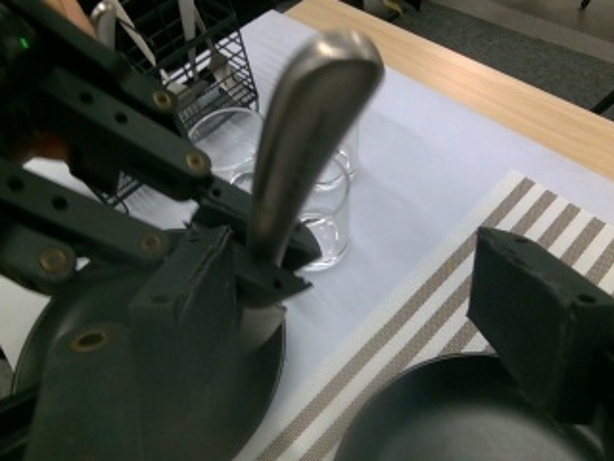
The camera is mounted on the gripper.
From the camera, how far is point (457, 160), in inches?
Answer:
16.4 in.
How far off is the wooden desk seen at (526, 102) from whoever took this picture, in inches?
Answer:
18.6 in.
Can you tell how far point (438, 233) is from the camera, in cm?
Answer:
37.6 cm.
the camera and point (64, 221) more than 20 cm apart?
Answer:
No.
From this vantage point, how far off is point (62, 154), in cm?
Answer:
14.7 cm.
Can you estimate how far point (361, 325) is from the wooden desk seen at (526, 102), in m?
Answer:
0.333 m.
